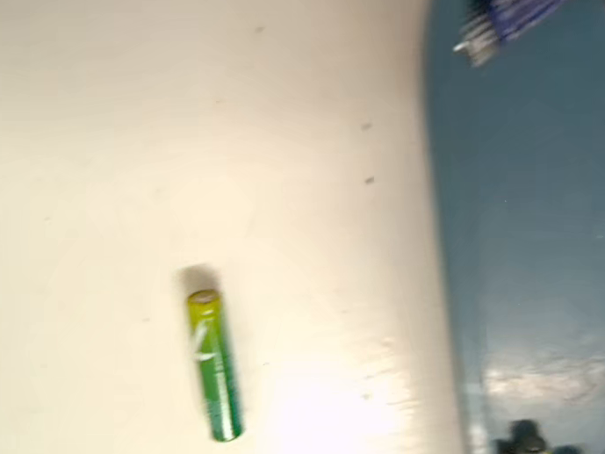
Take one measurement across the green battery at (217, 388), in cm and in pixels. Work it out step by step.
Physical size ≈ 4.4 cm
Opposite edges: (201, 290), (227, 441)
Size in the image = √((227 - 201)² + (441 - 290)²) = 153 px
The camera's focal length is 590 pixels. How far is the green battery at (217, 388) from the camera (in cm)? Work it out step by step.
Distance from the camera = focal length × physical size / size in the image = 590 × 4.4 / 153 = 17.0 cm
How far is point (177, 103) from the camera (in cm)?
14.8
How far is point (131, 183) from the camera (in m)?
0.15
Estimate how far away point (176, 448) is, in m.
0.18
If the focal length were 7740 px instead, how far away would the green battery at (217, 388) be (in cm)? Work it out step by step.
Distance from the camera = focal length × physical size / size in the image = 7740 × 4.4 / 153 = 222.6 cm
